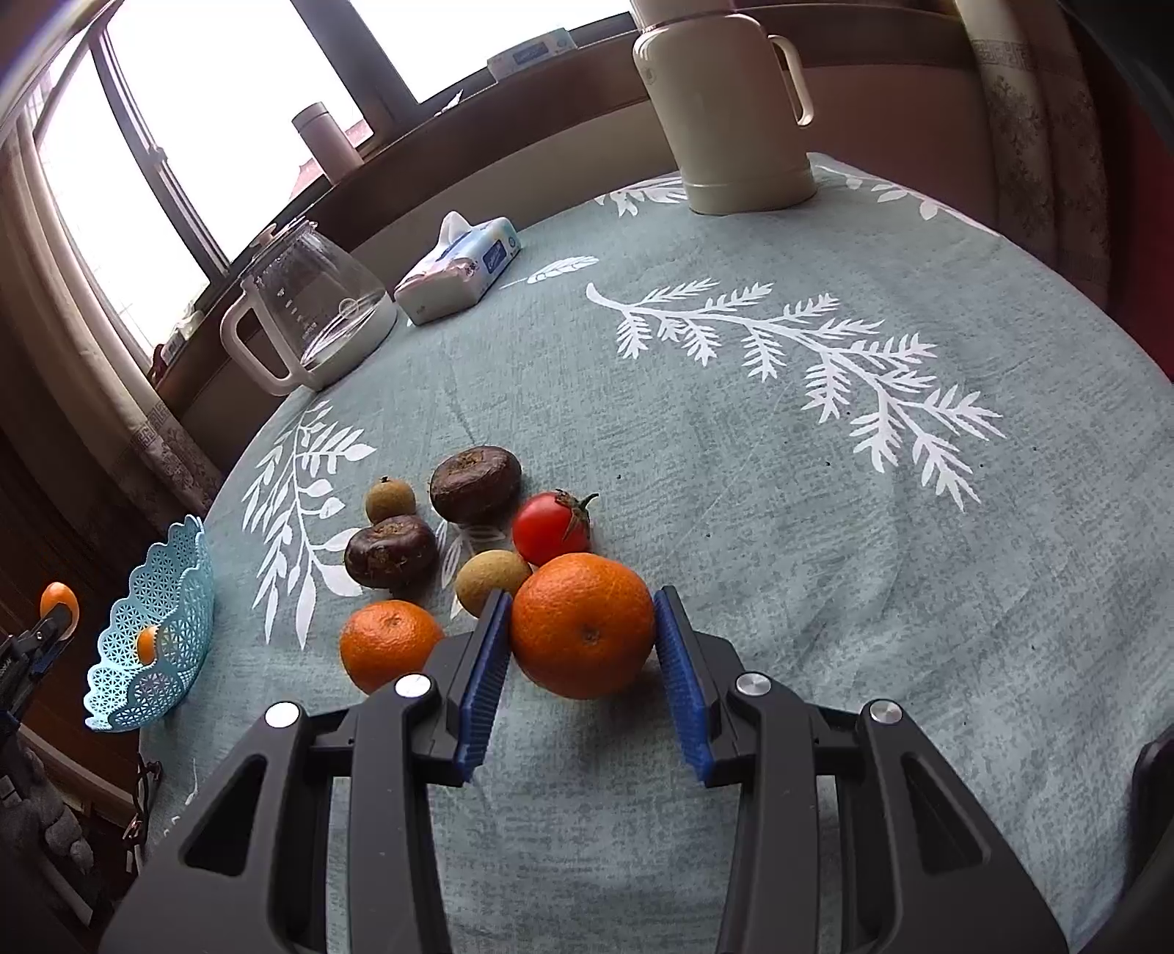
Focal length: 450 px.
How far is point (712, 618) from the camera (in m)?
0.130
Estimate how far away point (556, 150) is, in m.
0.518
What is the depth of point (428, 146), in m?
0.503
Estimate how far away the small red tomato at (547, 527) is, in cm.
16.4
